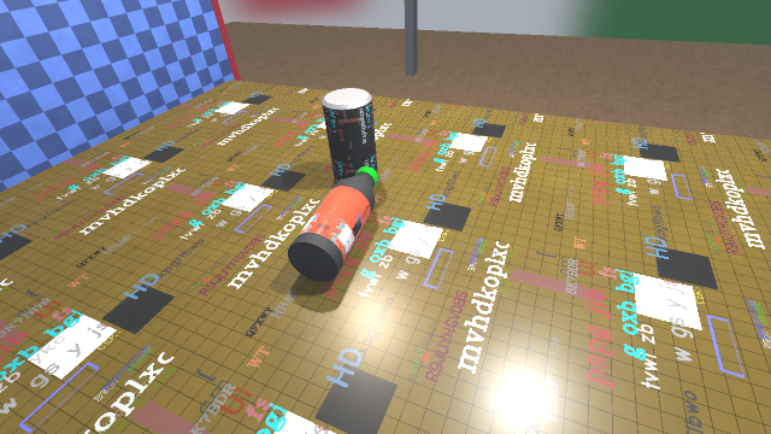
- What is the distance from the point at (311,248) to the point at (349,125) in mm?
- 187 millimetres
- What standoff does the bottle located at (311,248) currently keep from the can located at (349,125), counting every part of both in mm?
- 11 millimetres
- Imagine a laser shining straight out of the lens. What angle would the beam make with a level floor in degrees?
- 39 degrees
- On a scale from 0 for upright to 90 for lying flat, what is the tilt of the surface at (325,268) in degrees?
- 0 degrees
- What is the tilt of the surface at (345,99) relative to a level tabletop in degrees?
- 1 degree
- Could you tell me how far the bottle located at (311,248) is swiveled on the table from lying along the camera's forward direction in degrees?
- 20 degrees
